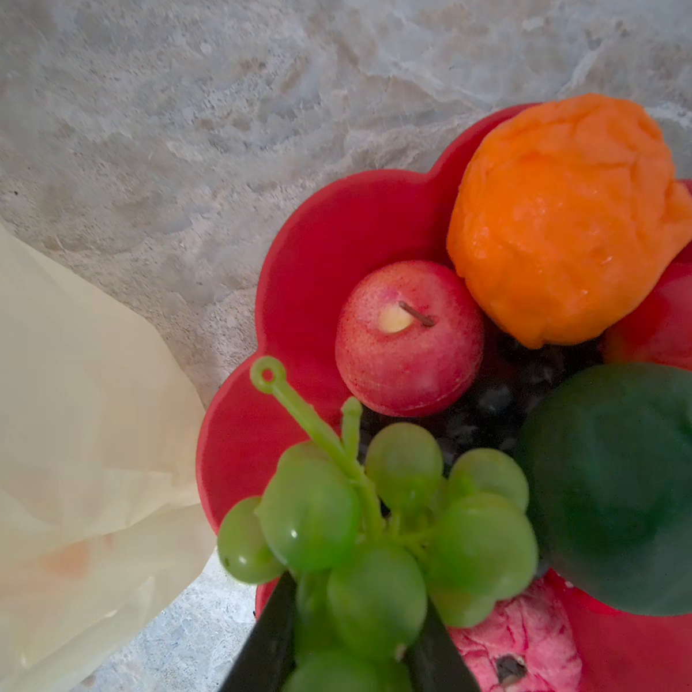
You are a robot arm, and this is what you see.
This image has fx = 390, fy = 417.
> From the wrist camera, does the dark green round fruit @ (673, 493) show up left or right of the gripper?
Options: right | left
right
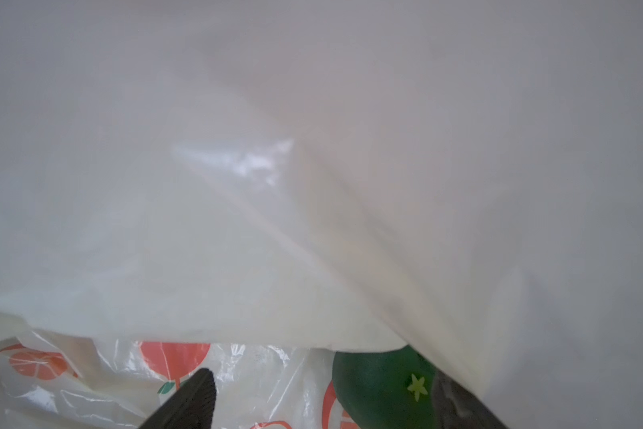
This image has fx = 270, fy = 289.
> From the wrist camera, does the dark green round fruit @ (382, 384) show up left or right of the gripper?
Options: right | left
right
